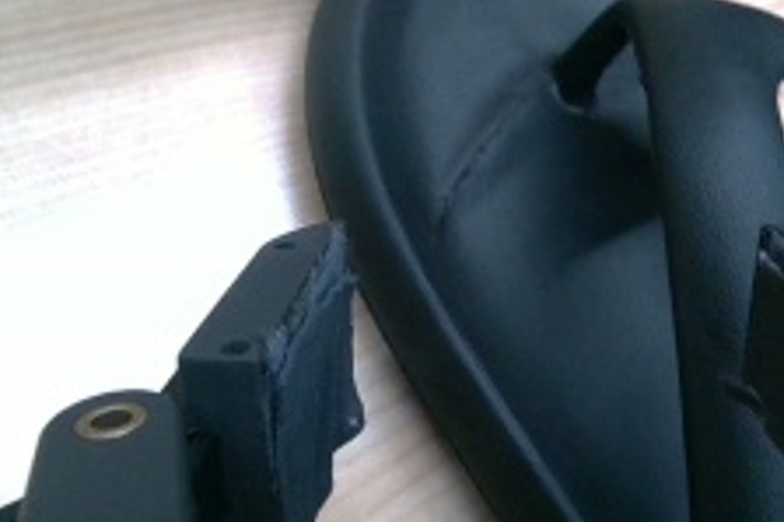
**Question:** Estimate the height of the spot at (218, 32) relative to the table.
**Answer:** 0 mm

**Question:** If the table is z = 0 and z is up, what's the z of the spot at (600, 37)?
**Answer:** 33 mm

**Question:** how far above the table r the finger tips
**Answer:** 61 mm

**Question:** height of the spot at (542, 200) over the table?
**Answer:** 15 mm

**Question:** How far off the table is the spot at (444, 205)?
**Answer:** 15 mm

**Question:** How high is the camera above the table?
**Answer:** 155 mm

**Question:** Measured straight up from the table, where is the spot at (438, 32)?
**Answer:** 17 mm

